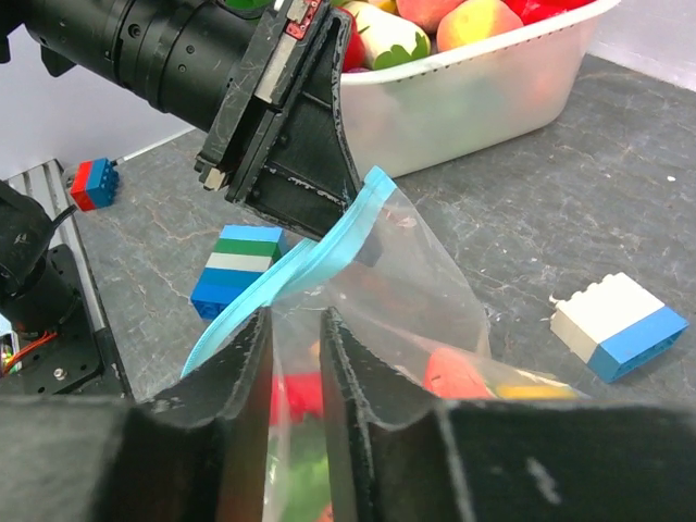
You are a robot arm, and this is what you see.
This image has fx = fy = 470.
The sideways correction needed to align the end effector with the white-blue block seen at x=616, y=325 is 23 cm right.
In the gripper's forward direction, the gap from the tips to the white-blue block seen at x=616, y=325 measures 10 cm.
